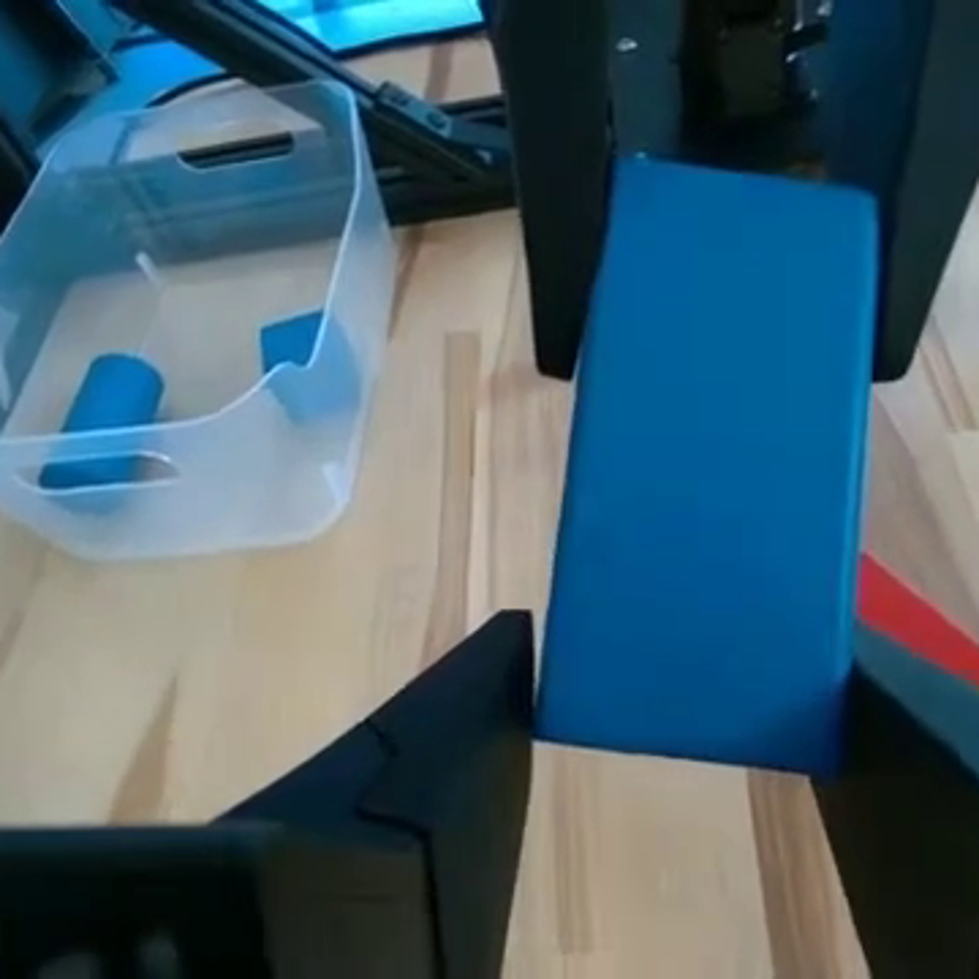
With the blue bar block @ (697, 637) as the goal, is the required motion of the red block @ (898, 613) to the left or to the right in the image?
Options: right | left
left
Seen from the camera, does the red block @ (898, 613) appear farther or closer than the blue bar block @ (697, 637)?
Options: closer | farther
farther
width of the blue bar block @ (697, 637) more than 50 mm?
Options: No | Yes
No
